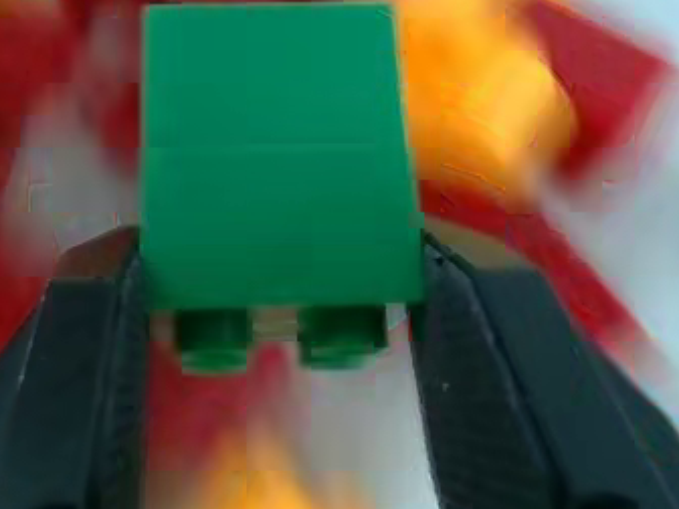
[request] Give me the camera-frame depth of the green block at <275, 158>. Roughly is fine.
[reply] Around 9 cm.
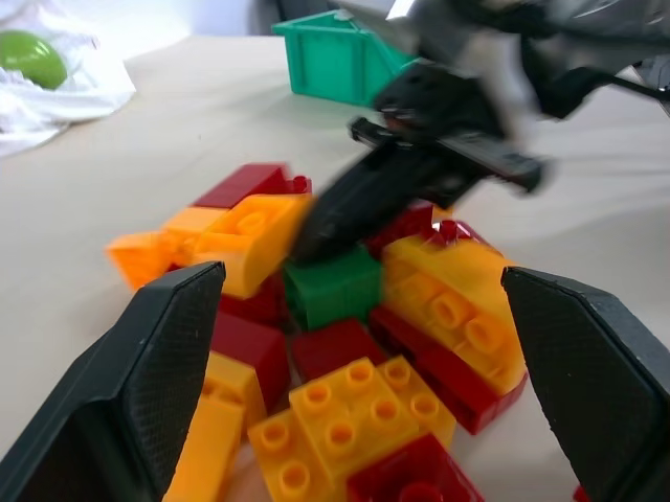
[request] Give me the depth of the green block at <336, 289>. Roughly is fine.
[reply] Around 17 cm.
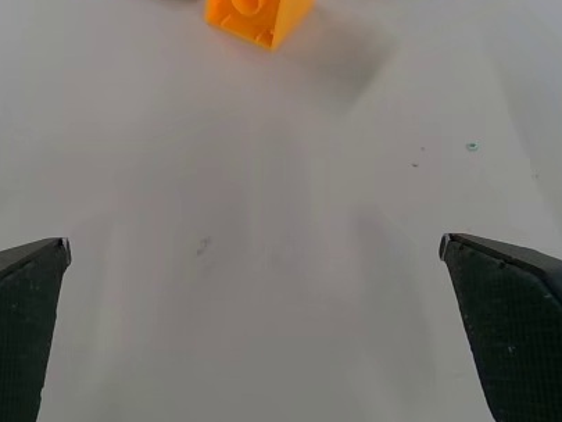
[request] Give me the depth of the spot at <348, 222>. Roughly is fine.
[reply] Around 17 cm.
